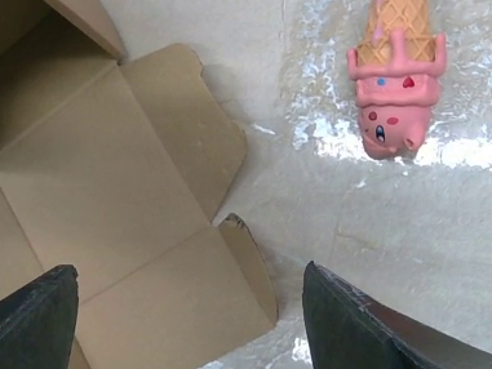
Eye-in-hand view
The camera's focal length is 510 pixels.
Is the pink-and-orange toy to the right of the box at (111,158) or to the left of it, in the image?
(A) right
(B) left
A
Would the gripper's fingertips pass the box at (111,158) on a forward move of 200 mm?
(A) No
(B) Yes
B
